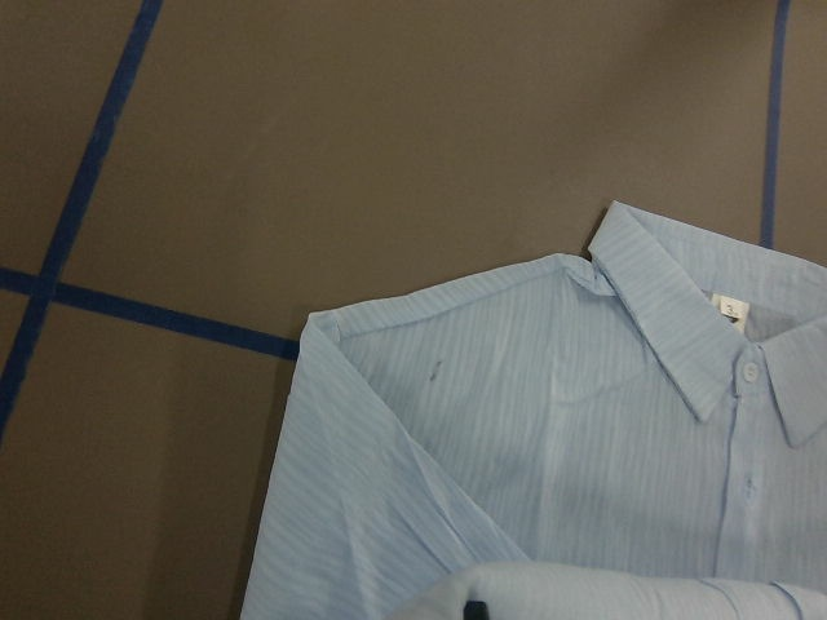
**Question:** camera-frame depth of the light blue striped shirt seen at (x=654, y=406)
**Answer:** Approx. 345 millimetres

